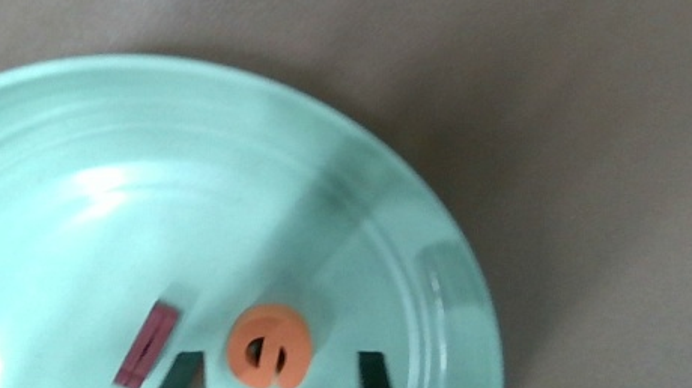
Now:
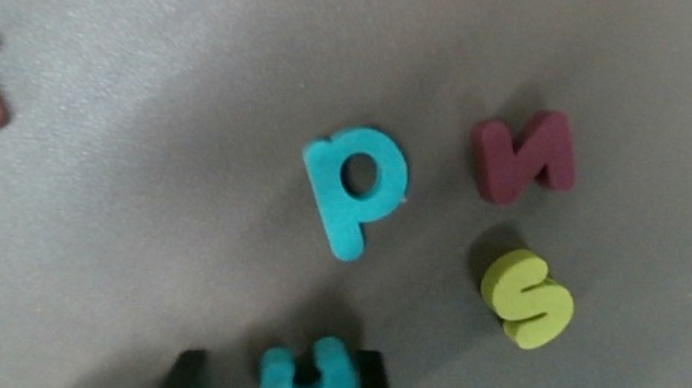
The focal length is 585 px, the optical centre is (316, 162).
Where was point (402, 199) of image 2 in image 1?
out of view
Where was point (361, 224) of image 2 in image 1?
out of view
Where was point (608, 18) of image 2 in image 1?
out of view
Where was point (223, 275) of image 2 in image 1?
out of view
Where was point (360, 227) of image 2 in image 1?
out of view
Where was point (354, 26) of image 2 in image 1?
out of view
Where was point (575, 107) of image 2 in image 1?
out of view
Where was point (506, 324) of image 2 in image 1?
out of view
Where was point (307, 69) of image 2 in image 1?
out of view
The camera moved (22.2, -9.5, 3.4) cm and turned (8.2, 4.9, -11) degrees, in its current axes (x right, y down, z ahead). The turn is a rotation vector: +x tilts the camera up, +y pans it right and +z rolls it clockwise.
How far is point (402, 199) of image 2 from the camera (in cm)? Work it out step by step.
Same point in image 1: out of view, so can't triangulate
Depth ≈ 15.7 cm
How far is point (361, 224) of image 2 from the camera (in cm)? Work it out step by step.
Same point in image 1: out of view, so can't triangulate
Depth ≈ 15.6 cm
